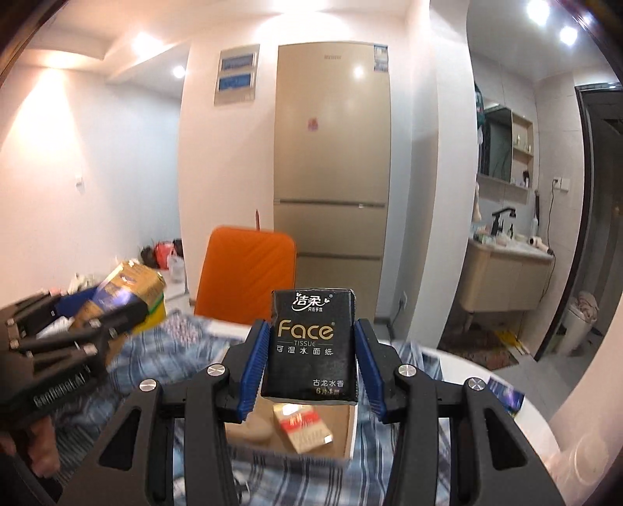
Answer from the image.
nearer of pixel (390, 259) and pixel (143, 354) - pixel (143, 354)
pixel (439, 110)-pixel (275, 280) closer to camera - pixel (275, 280)
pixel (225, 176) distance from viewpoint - 1.521 m
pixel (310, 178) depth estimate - 0.992 m
